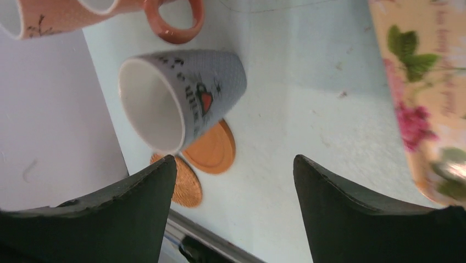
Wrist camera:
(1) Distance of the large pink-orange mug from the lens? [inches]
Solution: The large pink-orange mug sits about 7.0 inches away.
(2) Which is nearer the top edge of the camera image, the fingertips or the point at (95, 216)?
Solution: The fingertips are closer to the top edge than the point at (95, 216).
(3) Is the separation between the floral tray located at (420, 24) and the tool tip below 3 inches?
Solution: no
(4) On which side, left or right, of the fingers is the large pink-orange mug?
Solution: Confirmed: left.
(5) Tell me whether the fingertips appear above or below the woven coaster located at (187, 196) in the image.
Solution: The fingertips appear above the woven coaster located at (187, 196) in the image.
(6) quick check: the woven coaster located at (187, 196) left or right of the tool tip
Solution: Hmm, left.
